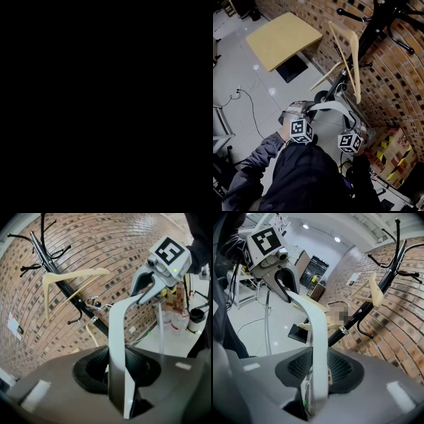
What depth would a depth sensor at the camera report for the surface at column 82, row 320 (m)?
0.591
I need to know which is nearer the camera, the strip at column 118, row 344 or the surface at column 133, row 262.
strip at column 118, row 344
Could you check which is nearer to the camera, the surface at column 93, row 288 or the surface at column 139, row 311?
surface at column 93, row 288
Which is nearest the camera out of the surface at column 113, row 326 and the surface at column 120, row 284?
surface at column 113, row 326
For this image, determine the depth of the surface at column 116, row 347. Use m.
0.094
